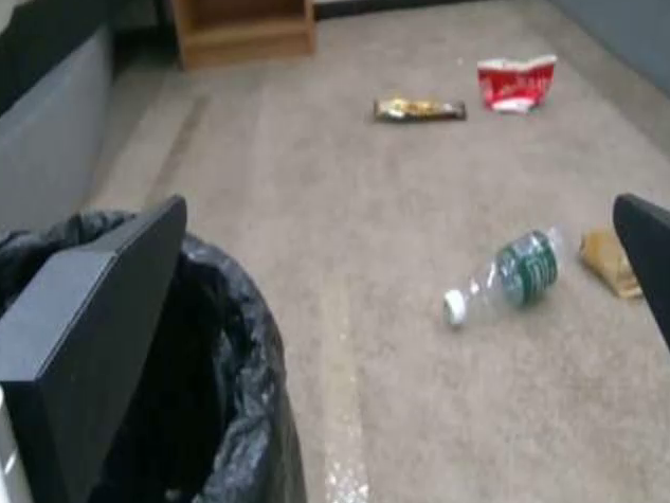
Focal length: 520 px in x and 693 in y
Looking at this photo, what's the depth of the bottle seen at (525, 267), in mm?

about 655 millimetres

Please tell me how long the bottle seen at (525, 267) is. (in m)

about 0.169 metres

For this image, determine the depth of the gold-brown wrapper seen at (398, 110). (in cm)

about 115.6 centimetres

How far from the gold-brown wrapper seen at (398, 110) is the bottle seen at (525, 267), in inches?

about 21.9 inches

